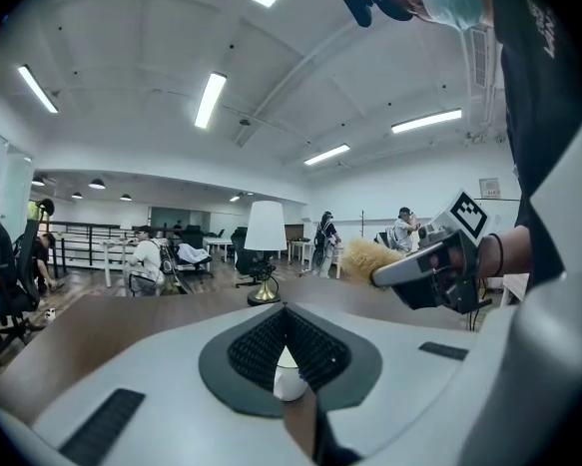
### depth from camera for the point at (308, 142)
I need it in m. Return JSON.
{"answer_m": 3.47}

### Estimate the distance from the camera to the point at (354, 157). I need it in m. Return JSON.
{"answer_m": 3.78}

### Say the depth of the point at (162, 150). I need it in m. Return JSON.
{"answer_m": 2.50}

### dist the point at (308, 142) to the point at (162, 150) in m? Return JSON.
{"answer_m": 3.58}

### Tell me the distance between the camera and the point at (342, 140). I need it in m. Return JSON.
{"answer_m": 3.37}

